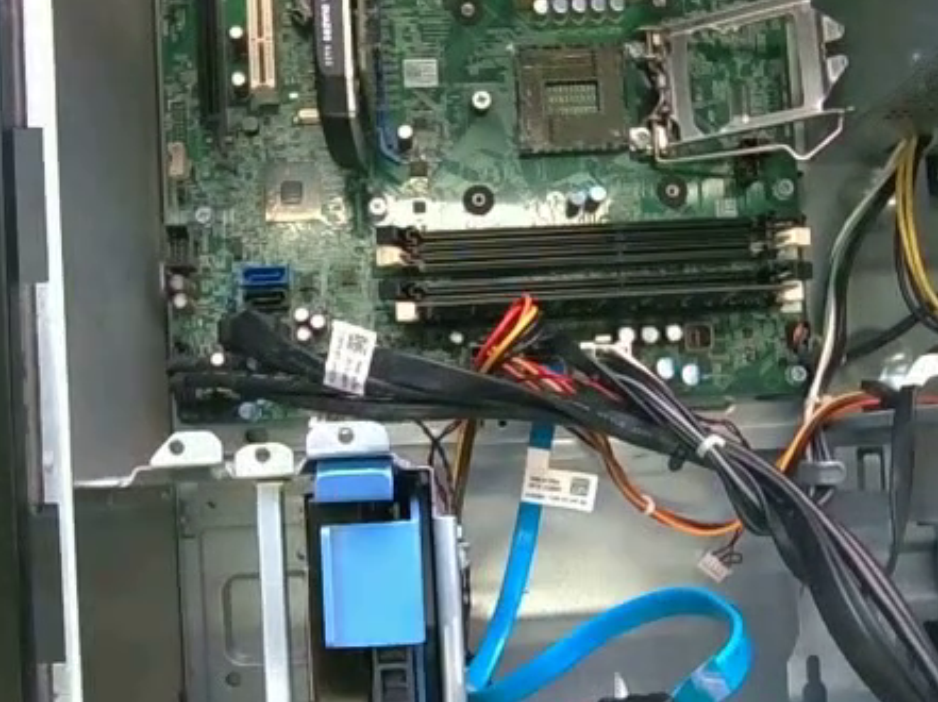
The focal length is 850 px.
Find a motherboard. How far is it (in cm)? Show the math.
Location: (428, 124)
Opposite edges: (166, 162), (796, 162)
Apparent size = 796 − 166 = 630 px
Real size ≈ 24.1 cm
Distance from the camera = focal length × real size ÷ apparent size = 850 × 24.1 ÷ 630 = 32.5 cm
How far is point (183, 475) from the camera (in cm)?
18.8
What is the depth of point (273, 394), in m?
0.269
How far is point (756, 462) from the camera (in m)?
0.262
